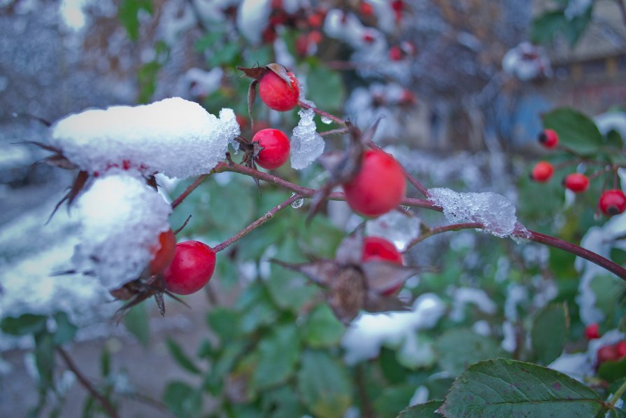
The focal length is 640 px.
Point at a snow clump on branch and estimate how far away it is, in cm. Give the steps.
Position in the image: (147, 138)
Edges: (50, 141), (239, 132)
Size in the image = sqrt((239 - 50)^2 + (141 - 132)^2) = 189 px
True size ≈ 4.1 cm
Distance = focal length * true size / size in the image = 640 * 4.1 / 189 = 13.9 cm
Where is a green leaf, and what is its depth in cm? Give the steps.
Position in the image: (518, 392)
Edges: (450, 389), (601, 400)
Size in the image = sqrt((601 - 450)^2 + (400 - 389)^2) = 151 px
True size ≈ 3.7 cm
Distance = focal length * true size / size in the image = 640 * 3.7 / 151 = 15.7 cm
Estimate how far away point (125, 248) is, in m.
0.125
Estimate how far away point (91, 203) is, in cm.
12.9
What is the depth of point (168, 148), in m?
0.137
